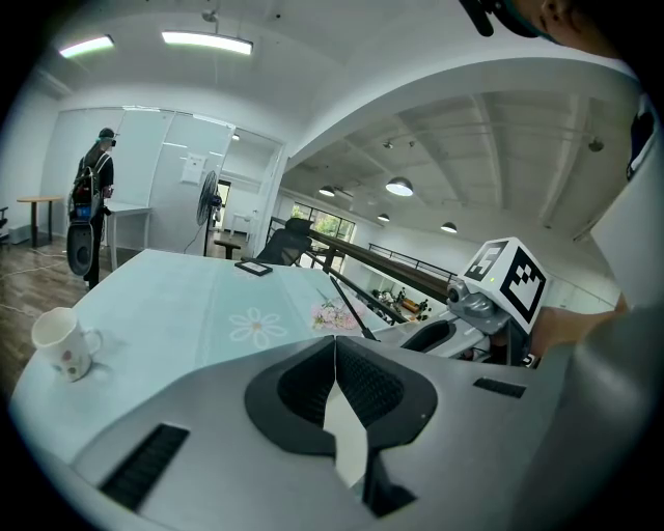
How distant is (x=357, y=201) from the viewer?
5.866 m

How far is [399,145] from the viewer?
298.1 centimetres

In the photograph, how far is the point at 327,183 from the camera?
5.650m

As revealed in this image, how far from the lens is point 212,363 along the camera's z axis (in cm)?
22.4

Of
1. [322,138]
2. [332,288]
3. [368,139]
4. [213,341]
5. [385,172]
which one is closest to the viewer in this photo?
[213,341]

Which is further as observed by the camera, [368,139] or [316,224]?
[316,224]

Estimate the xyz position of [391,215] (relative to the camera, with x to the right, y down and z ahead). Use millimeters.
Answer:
(2387, -1979, 6092)

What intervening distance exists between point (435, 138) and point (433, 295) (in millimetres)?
3669

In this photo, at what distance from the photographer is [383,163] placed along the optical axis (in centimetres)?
392.2

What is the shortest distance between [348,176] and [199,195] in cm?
492.1

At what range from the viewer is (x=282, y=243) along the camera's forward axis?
144.5 cm

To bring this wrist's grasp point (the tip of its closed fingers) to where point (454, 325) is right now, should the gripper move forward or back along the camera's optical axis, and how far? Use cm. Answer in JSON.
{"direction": "forward", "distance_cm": 3.2}

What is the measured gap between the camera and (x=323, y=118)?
172.3cm

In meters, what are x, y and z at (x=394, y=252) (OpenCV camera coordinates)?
(2.567, -0.443, 6.328)

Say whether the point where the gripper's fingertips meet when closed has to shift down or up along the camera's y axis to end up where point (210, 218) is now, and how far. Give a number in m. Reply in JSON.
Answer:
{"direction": "up", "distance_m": 0.696}

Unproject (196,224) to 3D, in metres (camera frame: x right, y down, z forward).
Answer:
(-2.145, -0.603, 1.952)

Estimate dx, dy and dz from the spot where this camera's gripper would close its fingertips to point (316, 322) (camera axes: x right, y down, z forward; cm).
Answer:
(-5.9, 12.5, 34.4)

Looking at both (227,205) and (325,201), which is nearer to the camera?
(227,205)

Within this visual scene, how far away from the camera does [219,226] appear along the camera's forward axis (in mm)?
4045

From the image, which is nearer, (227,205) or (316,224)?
(227,205)

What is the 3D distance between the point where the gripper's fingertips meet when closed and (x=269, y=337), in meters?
0.323

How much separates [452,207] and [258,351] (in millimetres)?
6622

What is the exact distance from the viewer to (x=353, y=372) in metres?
0.081

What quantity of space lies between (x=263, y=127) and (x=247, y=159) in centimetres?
188.8

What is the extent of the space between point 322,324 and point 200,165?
2.956 metres

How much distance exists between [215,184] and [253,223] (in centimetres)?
153.5

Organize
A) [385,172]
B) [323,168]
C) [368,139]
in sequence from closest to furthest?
[368,139] < [385,172] < [323,168]
